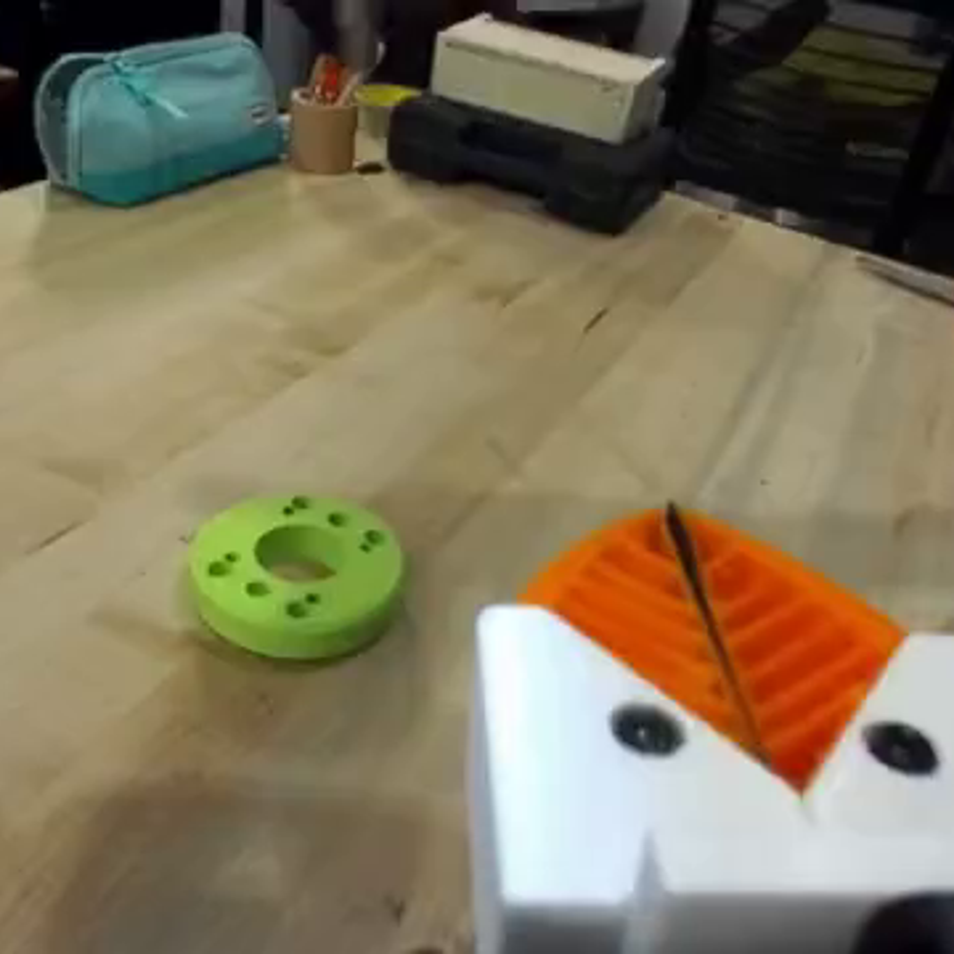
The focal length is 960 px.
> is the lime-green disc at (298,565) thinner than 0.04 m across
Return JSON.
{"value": false}
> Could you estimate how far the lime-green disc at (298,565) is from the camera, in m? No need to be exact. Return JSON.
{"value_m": 0.42}
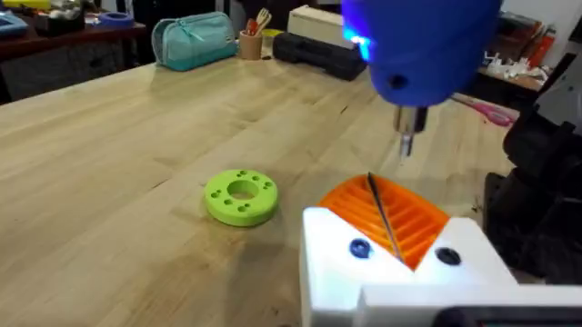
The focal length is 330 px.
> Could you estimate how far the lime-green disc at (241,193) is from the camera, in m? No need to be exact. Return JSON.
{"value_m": 0.42}
